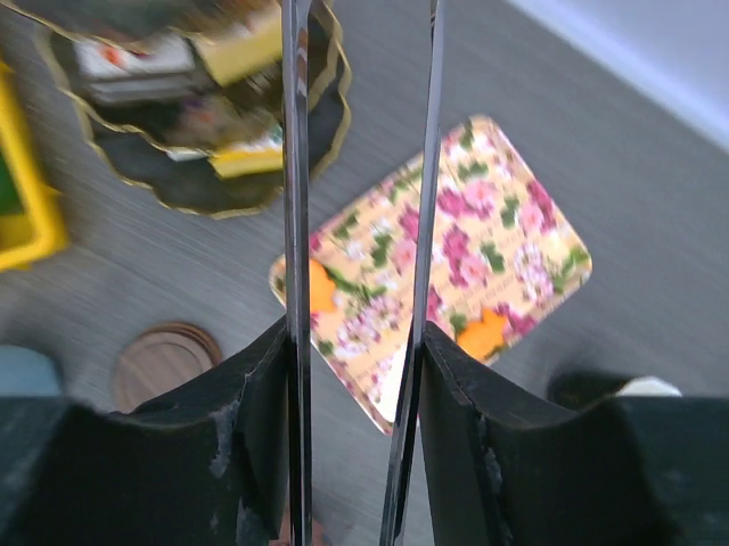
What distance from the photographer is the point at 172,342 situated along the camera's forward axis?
0.40 metres

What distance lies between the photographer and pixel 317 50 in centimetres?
32.3

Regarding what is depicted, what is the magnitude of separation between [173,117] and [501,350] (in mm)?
367

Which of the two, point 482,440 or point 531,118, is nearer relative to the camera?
point 482,440

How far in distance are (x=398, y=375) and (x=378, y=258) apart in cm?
12.1

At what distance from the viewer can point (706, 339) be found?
0.52 meters

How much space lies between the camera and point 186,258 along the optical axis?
43.4cm

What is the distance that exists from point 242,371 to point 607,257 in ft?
1.68

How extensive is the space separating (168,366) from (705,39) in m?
0.64

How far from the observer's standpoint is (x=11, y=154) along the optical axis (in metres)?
0.36

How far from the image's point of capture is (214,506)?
0.07 metres

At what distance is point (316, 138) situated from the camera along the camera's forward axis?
435 millimetres

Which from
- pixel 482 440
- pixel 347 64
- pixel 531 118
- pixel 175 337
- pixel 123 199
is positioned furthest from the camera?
pixel 531 118

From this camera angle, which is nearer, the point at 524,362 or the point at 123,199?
the point at 123,199

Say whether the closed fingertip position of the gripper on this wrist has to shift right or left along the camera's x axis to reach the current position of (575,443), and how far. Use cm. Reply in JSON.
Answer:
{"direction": "right", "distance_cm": 2.3}

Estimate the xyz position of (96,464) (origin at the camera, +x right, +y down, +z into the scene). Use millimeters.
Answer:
(-25, 17, 40)

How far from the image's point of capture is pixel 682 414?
33mm

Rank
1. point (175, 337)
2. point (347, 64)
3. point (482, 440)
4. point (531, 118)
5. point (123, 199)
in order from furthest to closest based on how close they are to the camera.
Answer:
1. point (531, 118)
2. point (347, 64)
3. point (123, 199)
4. point (175, 337)
5. point (482, 440)

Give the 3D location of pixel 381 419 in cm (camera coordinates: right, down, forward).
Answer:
(1.5, 14.6, 44.4)

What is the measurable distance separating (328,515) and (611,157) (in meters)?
0.50

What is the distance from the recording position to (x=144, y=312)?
16.71 inches

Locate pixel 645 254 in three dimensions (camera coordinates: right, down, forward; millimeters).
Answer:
(324, -21, 513)

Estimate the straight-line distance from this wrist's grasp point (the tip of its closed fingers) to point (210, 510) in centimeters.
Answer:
8.9

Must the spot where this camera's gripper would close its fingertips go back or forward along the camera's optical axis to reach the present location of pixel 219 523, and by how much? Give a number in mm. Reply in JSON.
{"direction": "back", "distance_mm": 79}

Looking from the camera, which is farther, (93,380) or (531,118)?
(531,118)

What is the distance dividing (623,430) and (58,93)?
53.5 cm

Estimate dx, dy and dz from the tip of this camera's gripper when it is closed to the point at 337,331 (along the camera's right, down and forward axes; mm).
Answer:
(-26, 41, 299)
